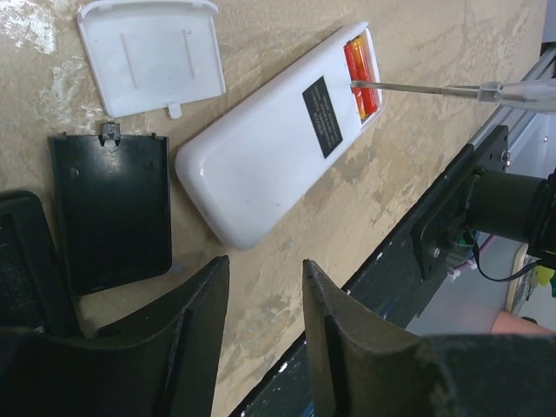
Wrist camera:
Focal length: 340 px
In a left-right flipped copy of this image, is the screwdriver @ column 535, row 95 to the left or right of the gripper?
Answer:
Left
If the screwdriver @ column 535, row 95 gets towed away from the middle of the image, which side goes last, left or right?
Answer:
Left
